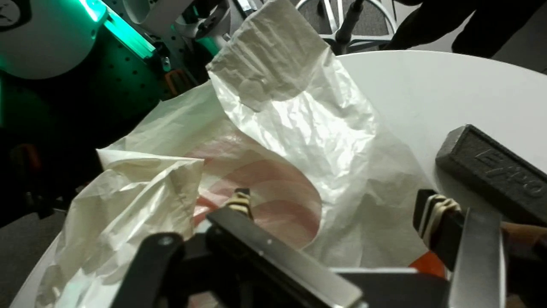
Q1. camera to the spot at (495, 92) longer than camera to the eraser at (491, 175)? (yes/no)
A1. Yes.

Q2. Can you measure the eraser at (491, 175) to the spot at (304, 49)? Give it in centimeters.
A2. About 24.6 centimeters.

Q3. How far is the spot at (314, 62) from where the picture was taken? Give it in centimeters.
A3. About 20.4 centimeters.

Q4. From where this photo was taken, how far away is the spot at (166, 249)? Give it in centimeters.
A4. About 9.8 centimeters.

Q5. Now determine: the spot at (379, 160) or the spot at (418, 114), which is farther from the camera?
A5. The spot at (418, 114).

Q6. Is the spot at (304, 49) nearer the camera than the spot at (186, 58) is? (yes/no)
A6. Yes.

